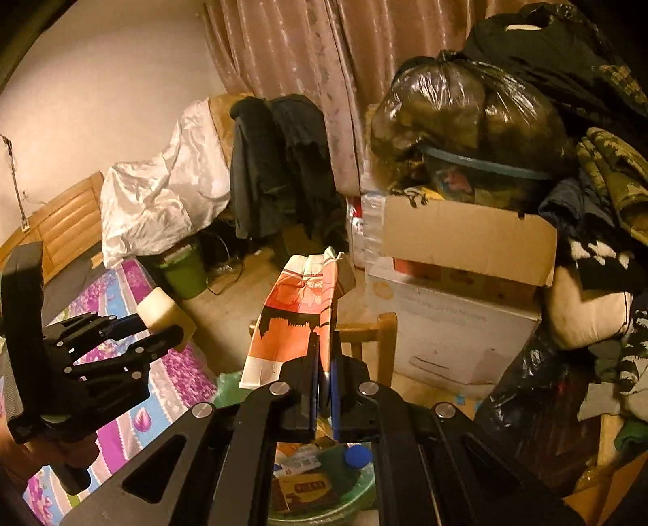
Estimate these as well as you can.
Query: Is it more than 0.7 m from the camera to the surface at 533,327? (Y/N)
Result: N.
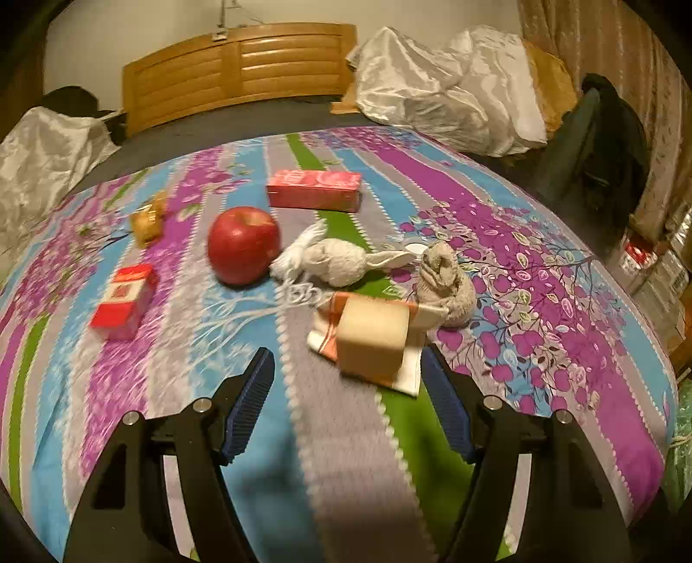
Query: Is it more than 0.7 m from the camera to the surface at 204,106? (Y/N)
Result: Y.
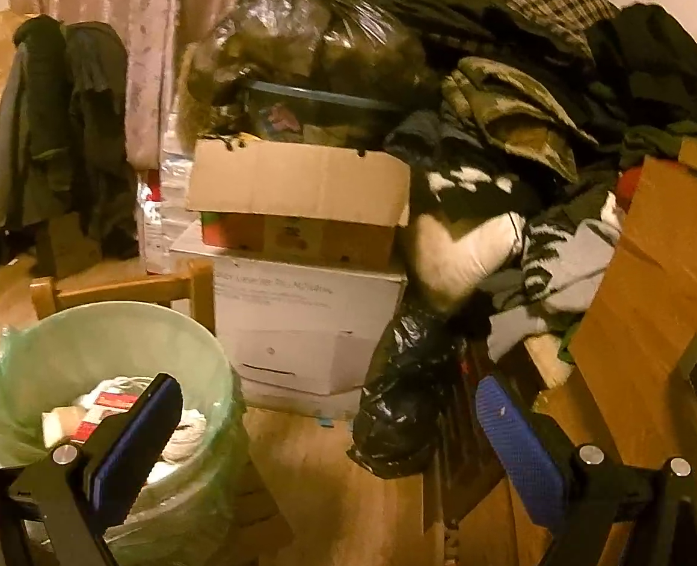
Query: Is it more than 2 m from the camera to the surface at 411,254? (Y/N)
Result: N.
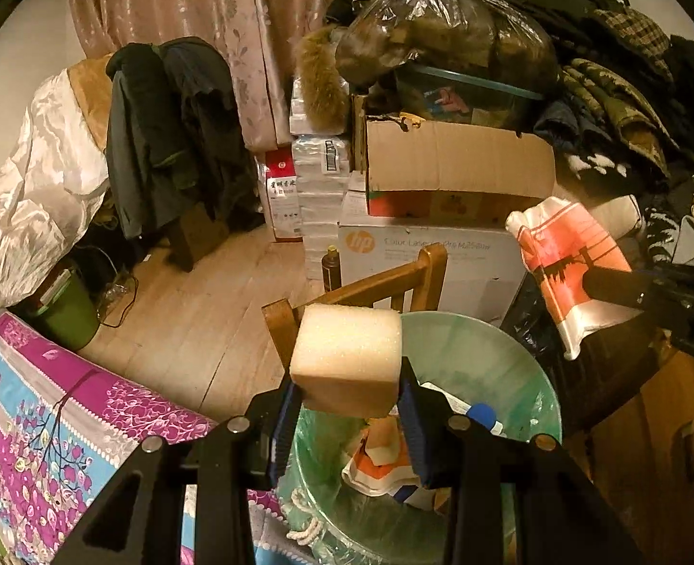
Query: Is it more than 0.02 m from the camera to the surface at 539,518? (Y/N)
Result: Y.
